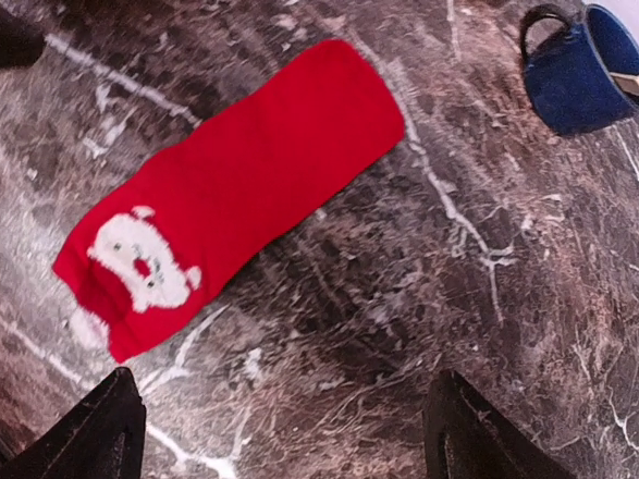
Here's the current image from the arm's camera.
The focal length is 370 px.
Input: Which way should I push the socks @ (248, 208) to get it closer to the dark blue mug: left or right, from the camera's view? Format: JSON
Output: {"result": "right"}
Input: If a laser pointer held at the dark blue mug put its dot on the socks @ (248, 208), in which direction across the image was it shining, left or right? Format: JSON
Output: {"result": "left"}
